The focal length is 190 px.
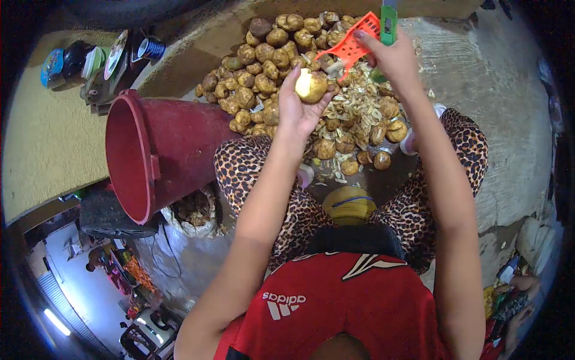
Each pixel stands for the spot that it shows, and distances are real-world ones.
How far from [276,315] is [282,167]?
217 millimetres

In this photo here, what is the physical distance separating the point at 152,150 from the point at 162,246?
1.478m

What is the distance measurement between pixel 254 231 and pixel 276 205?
0.059 m

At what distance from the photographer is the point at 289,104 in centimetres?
27.4

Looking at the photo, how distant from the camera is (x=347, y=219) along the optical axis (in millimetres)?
461

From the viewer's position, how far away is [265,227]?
30.7cm

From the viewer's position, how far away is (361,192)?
0.700 metres

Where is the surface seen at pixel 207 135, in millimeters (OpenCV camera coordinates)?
(-273, -149, 589)

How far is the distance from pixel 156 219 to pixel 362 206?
4.417ft

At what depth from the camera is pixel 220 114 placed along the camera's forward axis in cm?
71.6

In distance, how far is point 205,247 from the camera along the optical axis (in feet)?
3.740

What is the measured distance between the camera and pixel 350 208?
49.6 centimetres

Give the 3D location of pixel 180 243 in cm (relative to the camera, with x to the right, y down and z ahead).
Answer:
(-85.4, 51.6, 124.9)

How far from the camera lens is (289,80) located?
27.0 centimetres

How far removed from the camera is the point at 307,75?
269 millimetres

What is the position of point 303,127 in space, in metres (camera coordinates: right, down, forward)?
(0.028, -0.084, 0.292)
